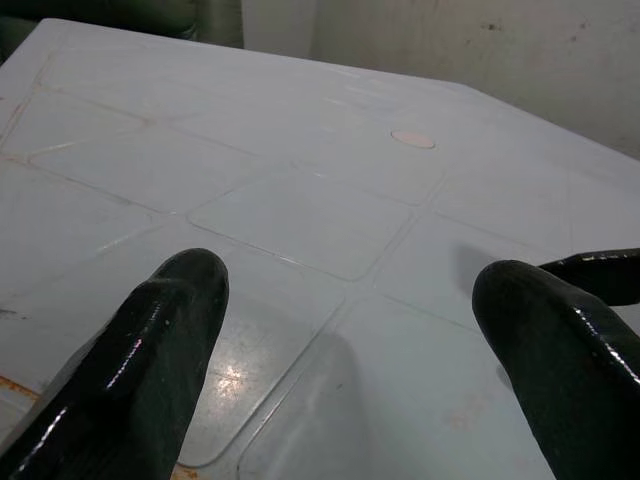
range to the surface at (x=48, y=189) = 20.4 cm.
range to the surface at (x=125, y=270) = 16.8 cm.
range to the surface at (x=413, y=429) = 13.4 cm.
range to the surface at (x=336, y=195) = 27.1 cm.
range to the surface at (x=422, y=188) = 31.5 cm.
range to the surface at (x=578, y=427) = 6.7 cm.
